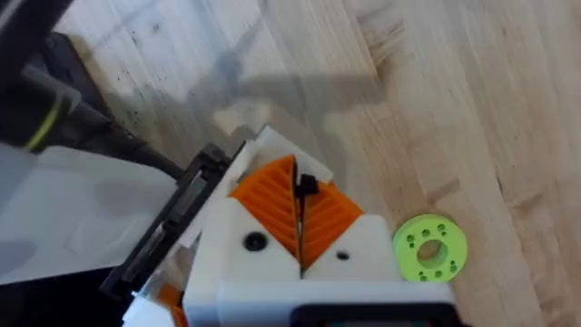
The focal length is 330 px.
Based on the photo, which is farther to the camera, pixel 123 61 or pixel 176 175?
pixel 123 61

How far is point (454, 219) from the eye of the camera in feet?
1.345

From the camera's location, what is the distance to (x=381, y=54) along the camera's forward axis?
367 millimetres

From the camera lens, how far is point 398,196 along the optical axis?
1.314 ft

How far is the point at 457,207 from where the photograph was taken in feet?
1.336

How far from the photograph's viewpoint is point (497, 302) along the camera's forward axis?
43.6 cm

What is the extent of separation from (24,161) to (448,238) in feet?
1.321

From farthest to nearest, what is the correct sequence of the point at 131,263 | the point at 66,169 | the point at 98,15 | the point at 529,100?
the point at 529,100 → the point at 98,15 → the point at 131,263 → the point at 66,169

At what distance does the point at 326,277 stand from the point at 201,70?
0.300m

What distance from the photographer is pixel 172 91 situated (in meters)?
0.365

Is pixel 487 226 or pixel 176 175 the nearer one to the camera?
pixel 176 175

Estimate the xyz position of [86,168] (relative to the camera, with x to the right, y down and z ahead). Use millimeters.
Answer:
(-88, 4, 140)

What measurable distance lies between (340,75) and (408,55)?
79 mm

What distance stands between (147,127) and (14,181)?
0.896 feet

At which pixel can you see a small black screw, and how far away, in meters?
(307, 185), 0.177 meters

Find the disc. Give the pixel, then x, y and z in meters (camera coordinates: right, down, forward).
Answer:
[429, 247], at (0.168, 0.110, 0.411)

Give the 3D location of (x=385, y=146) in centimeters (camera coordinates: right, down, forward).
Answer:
(10.6, -1.4, 38.8)

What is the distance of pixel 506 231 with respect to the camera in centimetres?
41.6

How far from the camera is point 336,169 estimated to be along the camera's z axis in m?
0.391
